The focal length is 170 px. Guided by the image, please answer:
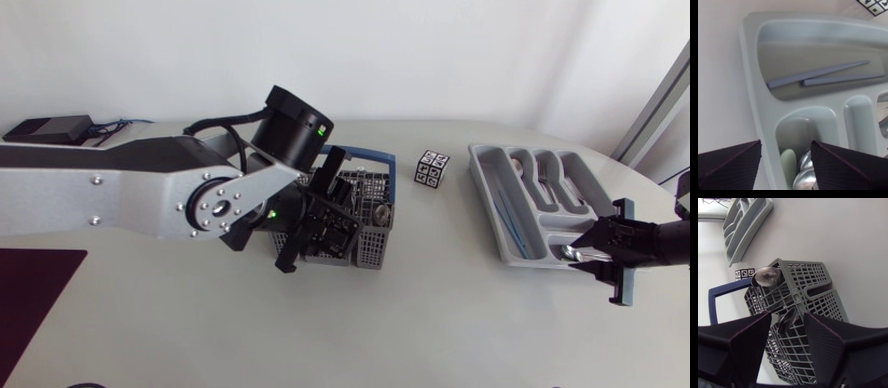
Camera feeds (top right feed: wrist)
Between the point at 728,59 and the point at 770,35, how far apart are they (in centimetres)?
4.7

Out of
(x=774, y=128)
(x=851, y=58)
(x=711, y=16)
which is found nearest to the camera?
(x=774, y=128)

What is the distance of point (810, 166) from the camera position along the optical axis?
15.4cm

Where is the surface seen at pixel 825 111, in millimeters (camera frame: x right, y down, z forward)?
(28, 14, 150)

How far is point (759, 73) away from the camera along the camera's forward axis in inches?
5.13

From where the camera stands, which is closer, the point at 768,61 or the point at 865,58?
the point at 768,61

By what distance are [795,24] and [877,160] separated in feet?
0.44

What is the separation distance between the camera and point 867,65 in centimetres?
25.3

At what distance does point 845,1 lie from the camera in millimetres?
263

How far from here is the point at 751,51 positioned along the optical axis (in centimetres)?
13.1

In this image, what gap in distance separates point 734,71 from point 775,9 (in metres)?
0.09

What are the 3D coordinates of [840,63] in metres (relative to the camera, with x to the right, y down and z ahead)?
(0.063, -0.042, 0.221)

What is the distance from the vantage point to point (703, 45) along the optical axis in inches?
5.59

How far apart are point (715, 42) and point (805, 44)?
0.10m

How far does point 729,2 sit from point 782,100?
0.408 feet

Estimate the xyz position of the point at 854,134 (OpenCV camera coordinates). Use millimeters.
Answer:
(72, 45, 190)

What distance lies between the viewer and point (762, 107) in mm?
127

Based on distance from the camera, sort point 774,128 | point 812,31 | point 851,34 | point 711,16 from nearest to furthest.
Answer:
1. point 774,128
2. point 711,16
3. point 812,31
4. point 851,34

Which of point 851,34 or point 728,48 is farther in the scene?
point 851,34

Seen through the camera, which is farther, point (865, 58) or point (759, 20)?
point (865, 58)

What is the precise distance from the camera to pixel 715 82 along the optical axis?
5.65 inches

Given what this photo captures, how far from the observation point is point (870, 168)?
5.8 centimetres
